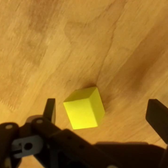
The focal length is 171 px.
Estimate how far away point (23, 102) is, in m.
0.228
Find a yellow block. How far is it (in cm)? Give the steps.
Pixel: (84, 108)
Endpoints: (78, 89), (90, 127)
Span in pixels = √((90 - 78)² + (127 - 89)²) = 40 px
True span ≈ 4.3 cm
Depth = focal length · true span / span in pixels = 171 · 4.3 / 40 = 18.4 cm
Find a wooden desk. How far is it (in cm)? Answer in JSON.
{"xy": [49, 46], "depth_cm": 18.7}
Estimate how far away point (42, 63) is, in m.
0.197
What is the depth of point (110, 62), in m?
0.175
